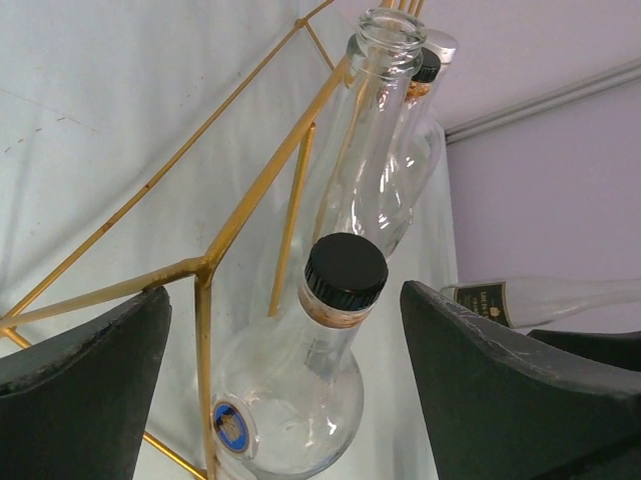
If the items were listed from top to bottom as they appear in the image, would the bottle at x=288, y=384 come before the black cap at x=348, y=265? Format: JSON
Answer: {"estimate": "no"}
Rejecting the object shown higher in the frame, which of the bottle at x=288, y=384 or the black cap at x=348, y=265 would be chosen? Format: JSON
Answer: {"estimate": "the bottle"}
